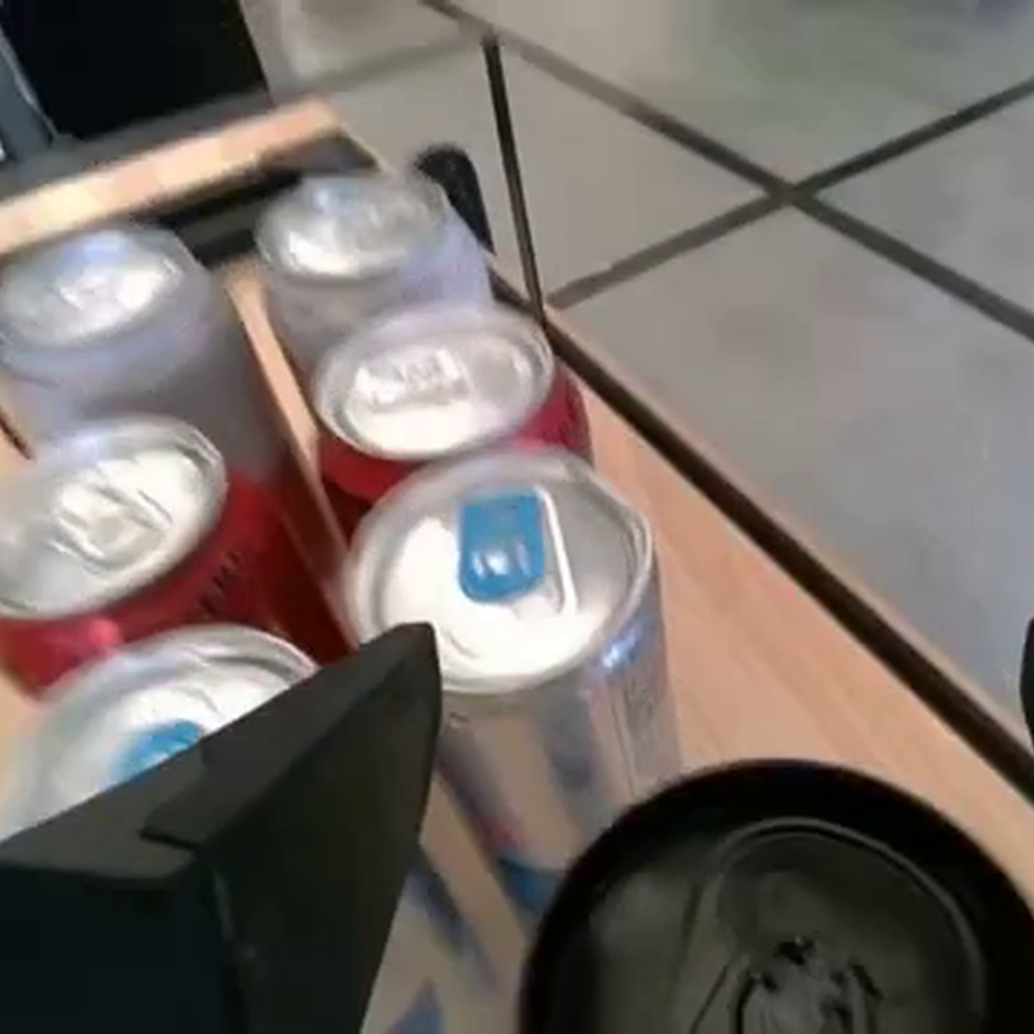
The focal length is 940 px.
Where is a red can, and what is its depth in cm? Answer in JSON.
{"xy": [446, 386], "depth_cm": 21.1}
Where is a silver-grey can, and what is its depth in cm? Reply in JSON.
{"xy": [369, 248], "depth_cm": 25.9}
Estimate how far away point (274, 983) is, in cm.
6.8
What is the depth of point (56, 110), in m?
2.013
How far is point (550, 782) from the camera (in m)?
0.163
